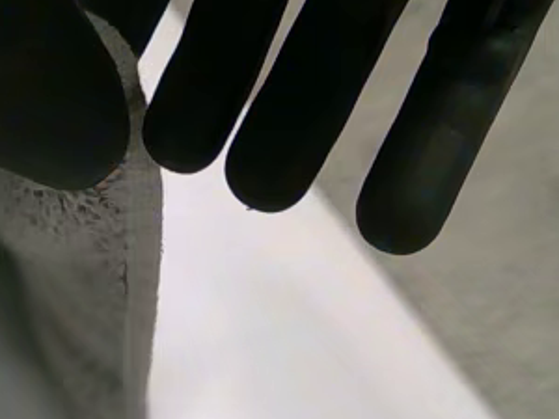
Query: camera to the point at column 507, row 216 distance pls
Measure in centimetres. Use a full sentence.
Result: Relative to the camera, the point at column 507, row 216 sits at a depth of 64.1 centimetres.
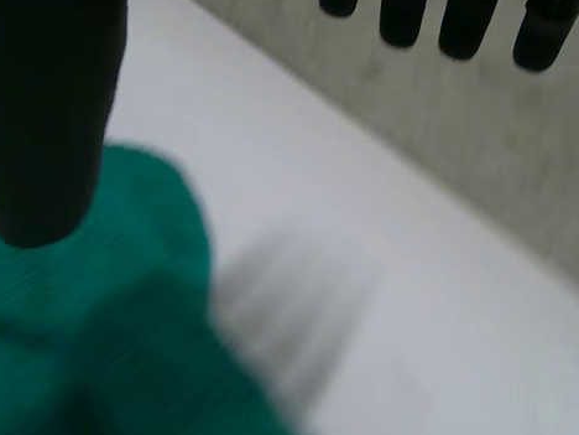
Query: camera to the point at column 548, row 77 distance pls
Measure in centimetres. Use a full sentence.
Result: Relative to the camera, the point at column 548, row 77 sits at a depth of 56.0 centimetres.
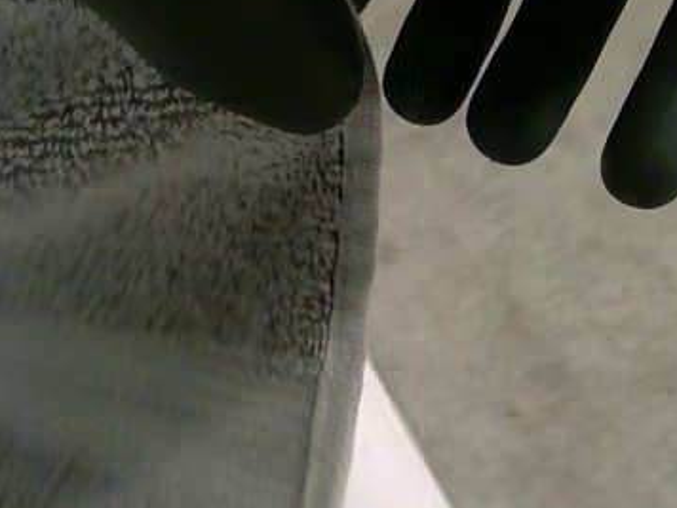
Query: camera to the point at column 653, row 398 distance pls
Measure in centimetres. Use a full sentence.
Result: Relative to the camera, the point at column 653, row 398 sits at a depth of 67.2 centimetres.
